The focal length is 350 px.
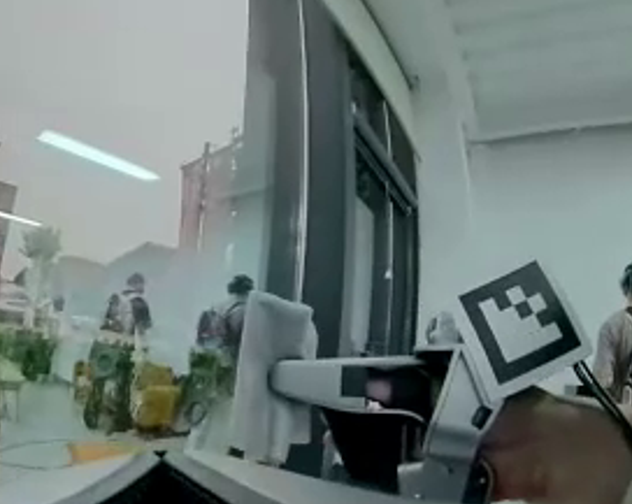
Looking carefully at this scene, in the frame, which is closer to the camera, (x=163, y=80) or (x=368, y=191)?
(x=163, y=80)

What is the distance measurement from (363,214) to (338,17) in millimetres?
667

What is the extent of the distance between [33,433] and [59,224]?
1.292 feet

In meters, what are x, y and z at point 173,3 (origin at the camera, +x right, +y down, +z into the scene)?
(-0.331, -0.720, 0.849)

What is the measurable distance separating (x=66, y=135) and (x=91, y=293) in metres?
0.33

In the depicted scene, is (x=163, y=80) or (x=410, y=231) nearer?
(x=163, y=80)

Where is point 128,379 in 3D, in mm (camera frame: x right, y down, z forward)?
(-357, 261, 605)

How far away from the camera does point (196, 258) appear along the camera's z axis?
825mm

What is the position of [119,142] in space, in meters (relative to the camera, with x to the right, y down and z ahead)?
(-0.402, -0.253, 0.669)

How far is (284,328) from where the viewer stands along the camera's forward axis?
9.99 inches

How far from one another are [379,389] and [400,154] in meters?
1.65

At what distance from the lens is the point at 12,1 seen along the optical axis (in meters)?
0.45

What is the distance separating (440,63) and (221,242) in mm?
1688

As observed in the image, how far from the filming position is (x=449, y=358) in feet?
0.64

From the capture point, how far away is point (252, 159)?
105.1cm

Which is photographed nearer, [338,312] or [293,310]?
[293,310]

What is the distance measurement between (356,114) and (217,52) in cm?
46.7

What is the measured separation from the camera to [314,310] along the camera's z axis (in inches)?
36.44

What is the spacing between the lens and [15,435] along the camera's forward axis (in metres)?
0.38

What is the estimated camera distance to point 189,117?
2.834 feet

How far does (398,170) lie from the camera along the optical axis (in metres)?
1.57

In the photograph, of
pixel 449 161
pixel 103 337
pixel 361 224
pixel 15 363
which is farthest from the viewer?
pixel 449 161

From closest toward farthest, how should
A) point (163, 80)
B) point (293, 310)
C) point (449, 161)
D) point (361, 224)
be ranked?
point (293, 310) < point (163, 80) < point (361, 224) < point (449, 161)
